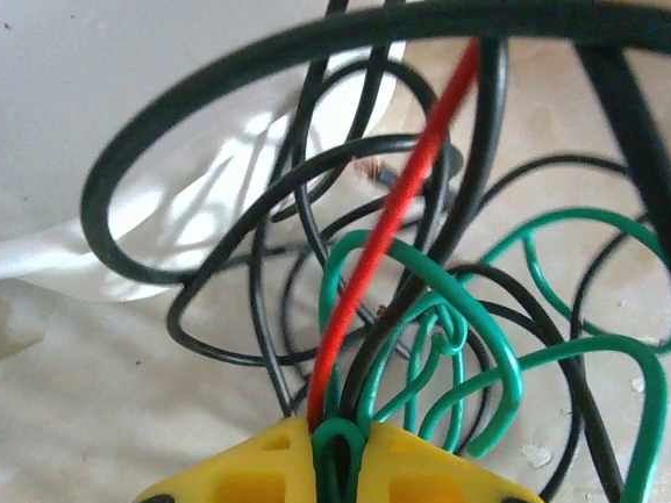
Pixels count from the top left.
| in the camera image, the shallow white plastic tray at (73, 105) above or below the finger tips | above |
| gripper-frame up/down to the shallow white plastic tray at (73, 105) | 0.057 m up |
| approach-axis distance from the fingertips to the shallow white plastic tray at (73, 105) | 0.111 m |
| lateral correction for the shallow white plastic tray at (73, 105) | left |
